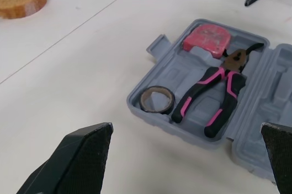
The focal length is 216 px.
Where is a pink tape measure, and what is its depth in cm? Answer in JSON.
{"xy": [208, 37], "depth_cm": 31.7}
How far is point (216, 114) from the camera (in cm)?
24.1
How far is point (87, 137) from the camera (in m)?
0.07
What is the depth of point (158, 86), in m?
0.27
